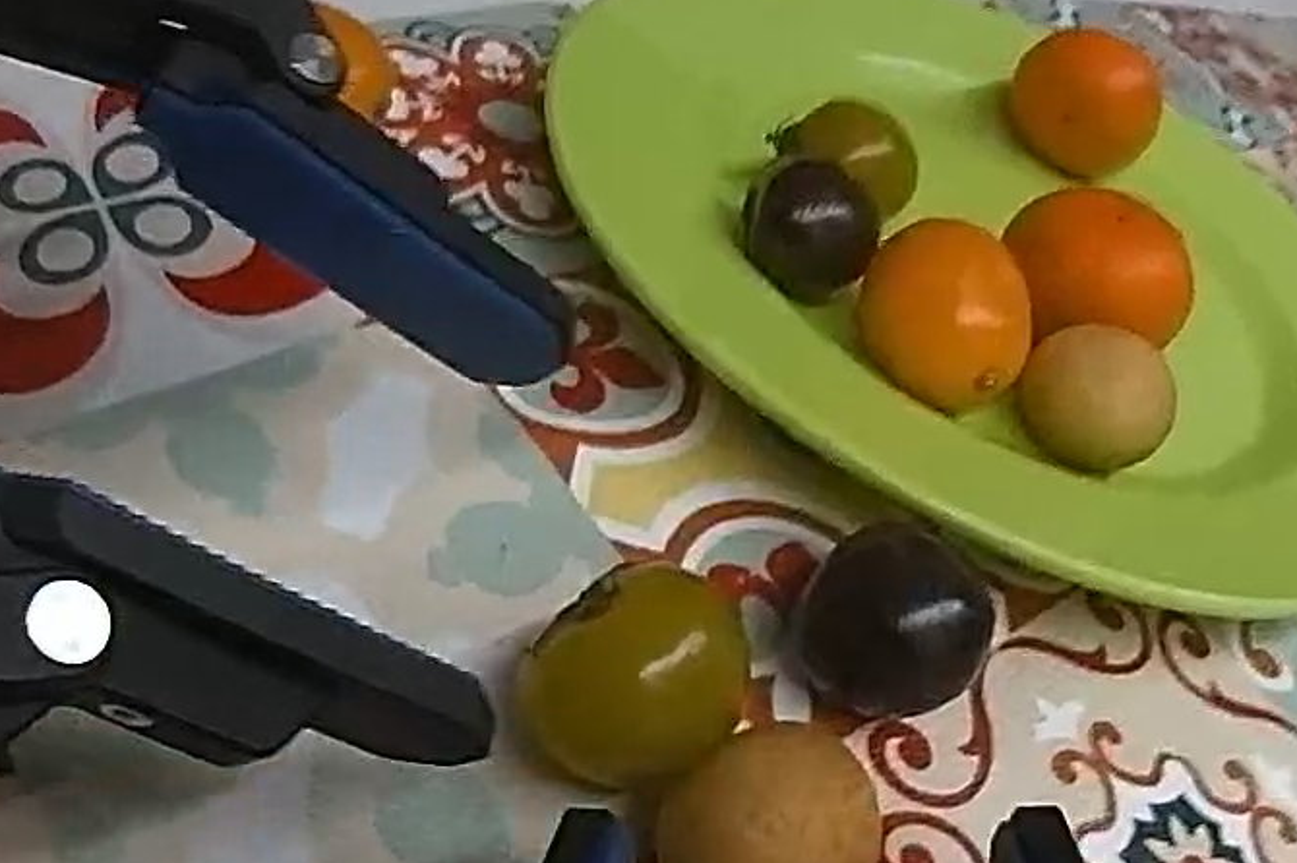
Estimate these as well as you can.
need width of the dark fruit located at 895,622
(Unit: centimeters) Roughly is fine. 3 centimeters
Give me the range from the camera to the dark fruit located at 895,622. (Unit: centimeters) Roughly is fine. 16 centimeters
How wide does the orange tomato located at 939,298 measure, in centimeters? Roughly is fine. 3 centimeters
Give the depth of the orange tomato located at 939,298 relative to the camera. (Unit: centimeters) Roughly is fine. 20 centimeters
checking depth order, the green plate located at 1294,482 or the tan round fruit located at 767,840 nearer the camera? the tan round fruit
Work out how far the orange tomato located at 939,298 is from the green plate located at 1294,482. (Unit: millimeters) 92 millimeters
